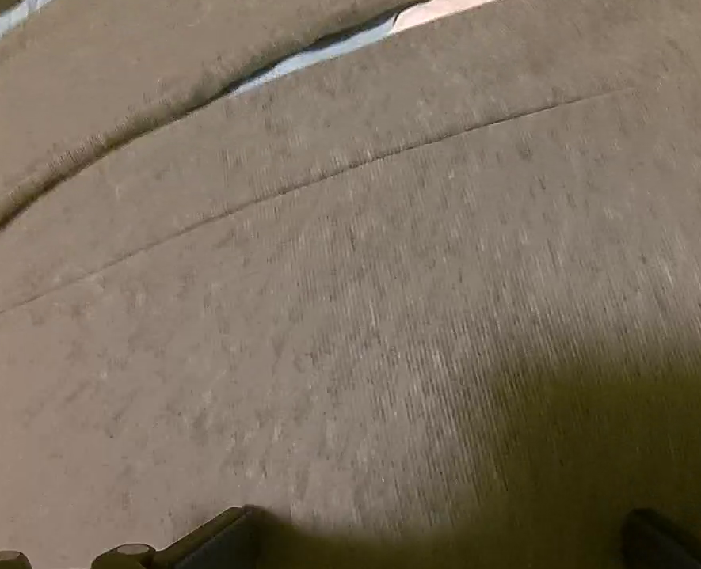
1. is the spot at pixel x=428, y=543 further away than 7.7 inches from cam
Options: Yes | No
No
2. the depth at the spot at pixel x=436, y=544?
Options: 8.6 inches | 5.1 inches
5.1 inches
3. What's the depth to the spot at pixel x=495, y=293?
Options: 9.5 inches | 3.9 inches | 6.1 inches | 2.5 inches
6.1 inches
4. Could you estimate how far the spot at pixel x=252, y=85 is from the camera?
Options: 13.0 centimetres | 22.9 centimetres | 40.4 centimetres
22.9 centimetres
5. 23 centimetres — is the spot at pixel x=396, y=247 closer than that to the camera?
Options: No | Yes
Yes
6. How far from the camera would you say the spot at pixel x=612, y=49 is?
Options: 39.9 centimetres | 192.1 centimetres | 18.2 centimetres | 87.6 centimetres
18.2 centimetres
